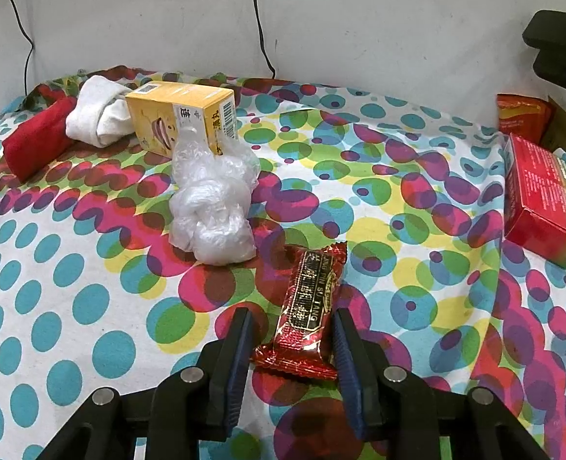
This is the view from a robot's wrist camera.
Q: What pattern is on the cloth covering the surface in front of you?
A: Colourful overlapping dots
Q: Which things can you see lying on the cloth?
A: Shiny red packets, a tied white plastic bag, a yellow box, a red box, and a white bundle beside a red item
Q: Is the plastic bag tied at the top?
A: Yes, the plastic bag is tied in a knot at the top.
Q: How far back from the dotted tablecloth located at (47,301) is pixel (33,224) along the optical axis, in cm? Answer in JSON.
A: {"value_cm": 4.0}
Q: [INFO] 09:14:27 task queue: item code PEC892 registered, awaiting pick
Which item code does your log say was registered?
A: The log says item code PEC892 was registered.
